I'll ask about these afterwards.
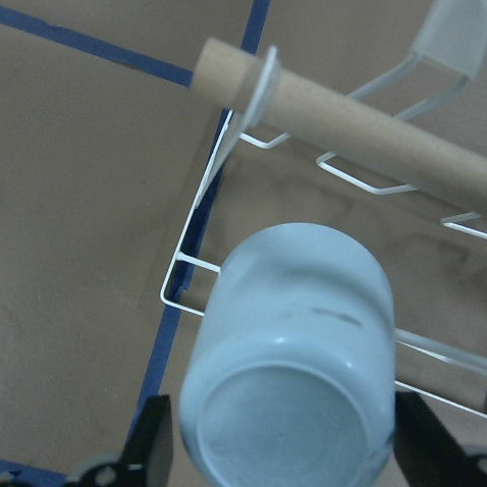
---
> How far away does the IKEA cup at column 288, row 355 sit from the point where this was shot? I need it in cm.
11.6 centimeters
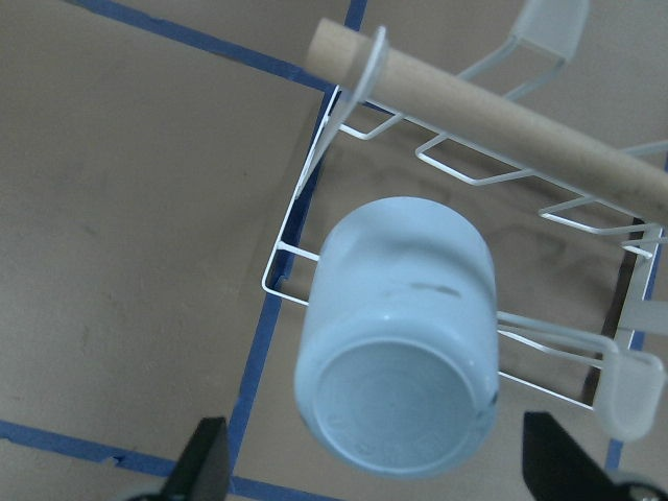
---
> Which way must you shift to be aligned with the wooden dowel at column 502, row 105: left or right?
right
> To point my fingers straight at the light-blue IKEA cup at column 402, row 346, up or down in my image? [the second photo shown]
up
